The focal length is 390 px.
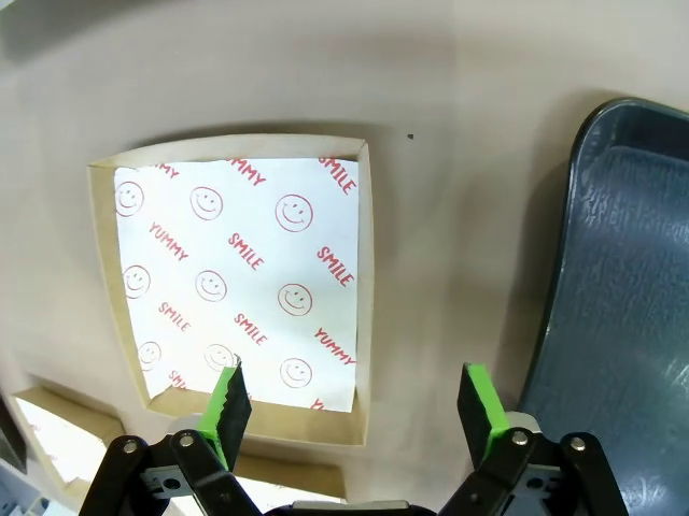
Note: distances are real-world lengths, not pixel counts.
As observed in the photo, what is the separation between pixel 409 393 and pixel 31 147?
0.284 m

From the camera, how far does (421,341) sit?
19.1 centimetres

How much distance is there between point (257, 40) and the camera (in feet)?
0.501

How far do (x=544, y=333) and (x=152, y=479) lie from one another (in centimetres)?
15.0

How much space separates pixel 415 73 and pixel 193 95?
10.4cm

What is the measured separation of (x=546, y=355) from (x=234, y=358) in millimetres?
169

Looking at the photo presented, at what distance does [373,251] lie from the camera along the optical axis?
0.178 metres

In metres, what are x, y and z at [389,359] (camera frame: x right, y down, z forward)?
(0.023, 0.048, 0.197)

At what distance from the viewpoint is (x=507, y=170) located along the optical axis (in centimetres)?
15.7

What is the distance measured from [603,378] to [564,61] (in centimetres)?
16.3

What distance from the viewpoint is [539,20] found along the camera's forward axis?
0.427ft

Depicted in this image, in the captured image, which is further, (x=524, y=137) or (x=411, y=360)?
(x=411, y=360)

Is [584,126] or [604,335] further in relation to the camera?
[604,335]

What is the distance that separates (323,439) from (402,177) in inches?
5.40

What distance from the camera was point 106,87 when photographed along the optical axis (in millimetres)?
170

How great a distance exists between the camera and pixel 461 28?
0.138m

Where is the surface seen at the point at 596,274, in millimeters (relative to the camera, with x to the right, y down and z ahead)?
(119, 4, 159)

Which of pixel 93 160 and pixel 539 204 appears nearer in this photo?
pixel 539 204

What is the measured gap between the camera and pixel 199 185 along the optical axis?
178mm

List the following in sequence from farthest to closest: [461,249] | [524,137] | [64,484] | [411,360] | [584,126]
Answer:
[64,484], [411,360], [461,249], [524,137], [584,126]

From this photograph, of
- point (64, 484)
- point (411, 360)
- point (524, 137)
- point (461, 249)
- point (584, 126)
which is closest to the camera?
point (584, 126)

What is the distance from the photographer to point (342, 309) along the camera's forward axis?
19.1cm

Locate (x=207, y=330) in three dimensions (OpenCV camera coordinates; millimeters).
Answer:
(-78, 36, 209)
